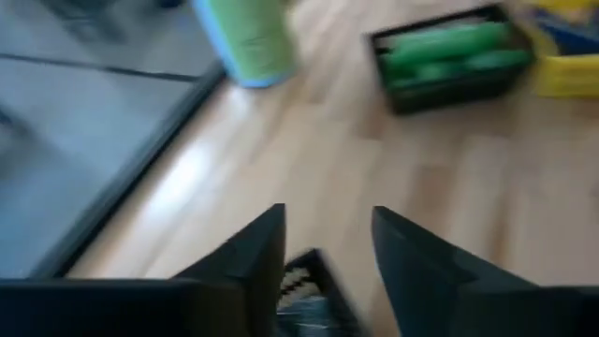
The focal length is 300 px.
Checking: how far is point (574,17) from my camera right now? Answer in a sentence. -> Its depth is about 13.9 inches.
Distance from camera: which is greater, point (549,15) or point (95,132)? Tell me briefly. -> Looks like point (95,132).
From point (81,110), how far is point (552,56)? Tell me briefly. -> 118.8 inches
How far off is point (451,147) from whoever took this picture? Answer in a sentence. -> I'd say 12.3 inches.
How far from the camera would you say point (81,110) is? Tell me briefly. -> About 97.2 inches from the camera.
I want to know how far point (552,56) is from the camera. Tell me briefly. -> 11.3 inches, roughly.
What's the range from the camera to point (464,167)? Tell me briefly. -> 11.6 inches.
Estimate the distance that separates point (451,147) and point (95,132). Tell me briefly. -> roughly 100.4 inches
